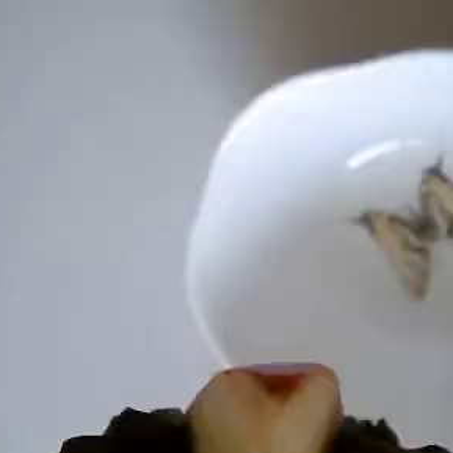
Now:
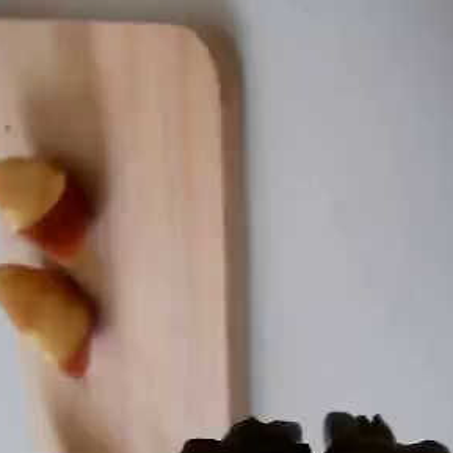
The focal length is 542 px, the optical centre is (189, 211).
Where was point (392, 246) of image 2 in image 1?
out of view
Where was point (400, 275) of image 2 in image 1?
out of view
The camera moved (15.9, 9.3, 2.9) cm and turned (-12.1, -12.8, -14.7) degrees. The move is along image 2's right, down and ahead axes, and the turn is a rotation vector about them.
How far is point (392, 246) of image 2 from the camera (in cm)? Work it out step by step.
In image 1: out of view, so can't triangulate
Depth by eye ≈ 12.2 cm
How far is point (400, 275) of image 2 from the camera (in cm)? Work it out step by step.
In image 1: out of view, so can't triangulate
Depth by eye ≈ 12.3 cm
